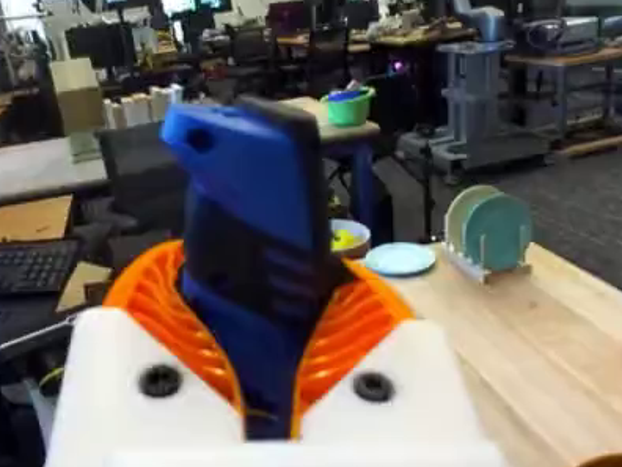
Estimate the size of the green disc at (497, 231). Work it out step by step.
Real size ~ 11.3 cm
Edge pixels: (497, 195), (497, 269)
Size in pixels = 269 - 195 = 74 px
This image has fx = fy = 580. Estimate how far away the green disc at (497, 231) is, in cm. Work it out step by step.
Depth = focal length * real size / size in pixels = 580 * 11.3 / 74 = 88.6 cm
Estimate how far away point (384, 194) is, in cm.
249.8
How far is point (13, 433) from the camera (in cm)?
30.2
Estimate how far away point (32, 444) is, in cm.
29.8
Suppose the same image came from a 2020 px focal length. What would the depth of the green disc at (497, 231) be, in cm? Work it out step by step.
Depth = focal length * real size / size in pixels = 2020 * 11.3 / 74 = 308.5 cm
